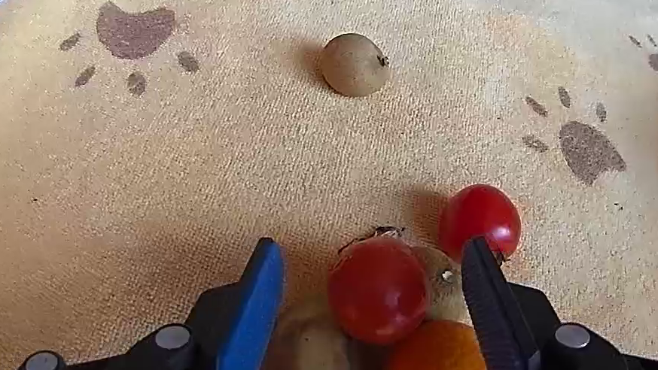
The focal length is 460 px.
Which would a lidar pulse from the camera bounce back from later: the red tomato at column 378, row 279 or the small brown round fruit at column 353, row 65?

the small brown round fruit

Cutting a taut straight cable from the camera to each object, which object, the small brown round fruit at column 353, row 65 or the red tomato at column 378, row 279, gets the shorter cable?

the red tomato

